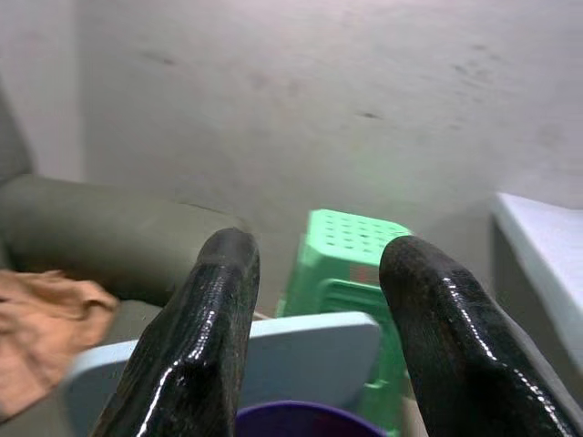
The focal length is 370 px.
| sensor-to-spot at pixel (378,128) distance | 99.0 centimetres |
| estimated depth of the spot at pixel (475,19) | 85.9 centimetres |
| depth at the spot at pixel (101,216) | 86.6 centimetres |
| the spot at pixel (407,266) z-depth | 8.6 centimetres |
| the spot at pixel (363,133) depth | 100.6 centimetres |
| the spot at pixel (84,212) range from camera | 87.1 centimetres |
| depth of the spot at pixel (382,86) | 95.5 centimetres |
